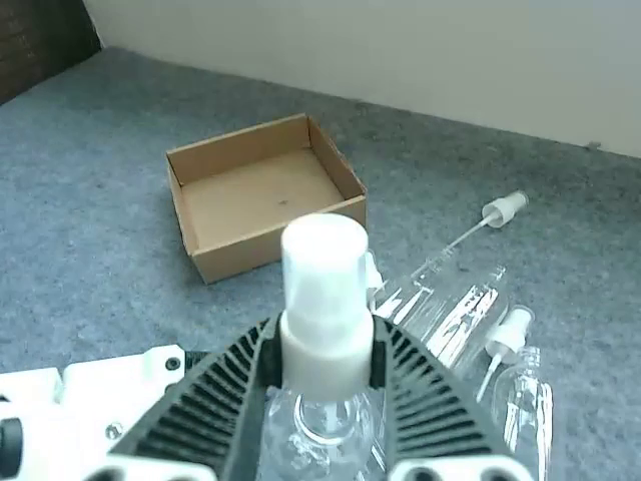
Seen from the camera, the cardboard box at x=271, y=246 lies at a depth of 0.378 metres.
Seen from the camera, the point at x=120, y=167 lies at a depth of 0.503 metres.
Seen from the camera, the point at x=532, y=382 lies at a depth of 0.307 metres.
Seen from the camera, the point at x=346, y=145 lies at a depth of 0.501 metres.
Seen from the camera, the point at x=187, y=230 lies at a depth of 0.386 metres.
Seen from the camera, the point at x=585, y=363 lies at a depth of 0.313 metres.
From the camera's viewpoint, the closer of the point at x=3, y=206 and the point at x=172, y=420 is the point at x=172, y=420.
